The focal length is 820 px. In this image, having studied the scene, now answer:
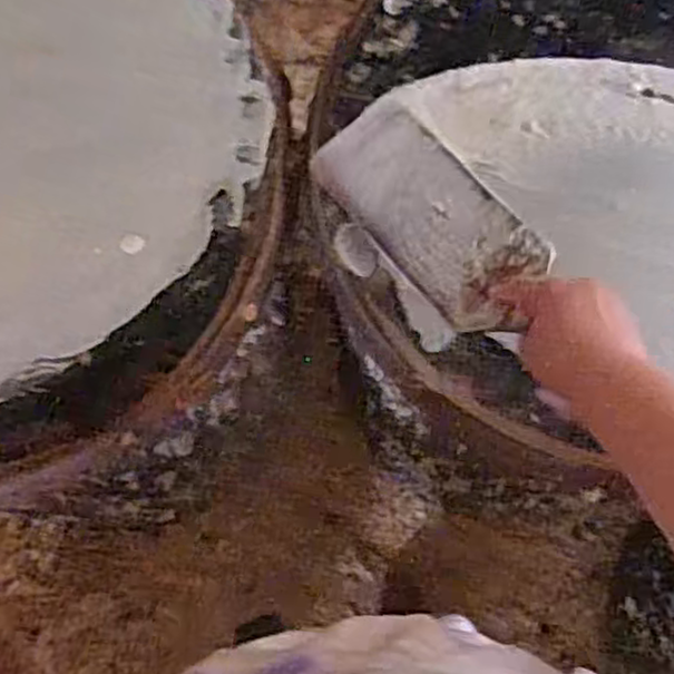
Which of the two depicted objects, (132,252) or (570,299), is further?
(132,252)

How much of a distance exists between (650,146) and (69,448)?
1.794ft

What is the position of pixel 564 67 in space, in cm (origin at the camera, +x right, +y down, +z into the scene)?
(20.3, -24.0, 72.5)

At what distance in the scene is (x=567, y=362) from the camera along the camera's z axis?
1.855ft

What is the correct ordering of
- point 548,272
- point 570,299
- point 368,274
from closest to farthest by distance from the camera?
point 570,299
point 548,272
point 368,274

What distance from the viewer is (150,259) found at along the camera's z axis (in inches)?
27.32

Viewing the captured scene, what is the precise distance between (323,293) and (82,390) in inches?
8.40

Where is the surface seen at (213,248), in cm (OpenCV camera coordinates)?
(-10.4, -7.4, 69.6)

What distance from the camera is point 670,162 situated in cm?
70.0

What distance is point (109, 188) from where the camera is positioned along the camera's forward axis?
2.310ft

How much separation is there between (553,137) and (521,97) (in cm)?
4.7

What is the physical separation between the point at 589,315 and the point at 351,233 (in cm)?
22.8

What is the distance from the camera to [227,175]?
2.334ft

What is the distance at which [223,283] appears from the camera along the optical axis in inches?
27.42

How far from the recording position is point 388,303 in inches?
27.16

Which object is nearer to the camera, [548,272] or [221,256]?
[548,272]

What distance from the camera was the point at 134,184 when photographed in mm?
704

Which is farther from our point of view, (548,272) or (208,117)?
(208,117)

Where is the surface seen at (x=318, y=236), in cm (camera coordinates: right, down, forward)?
(-1.6, -8.7, 71.1)

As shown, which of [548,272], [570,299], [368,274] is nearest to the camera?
[570,299]

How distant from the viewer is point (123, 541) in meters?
0.659

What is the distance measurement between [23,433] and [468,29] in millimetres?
526

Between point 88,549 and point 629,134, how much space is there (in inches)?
22.36
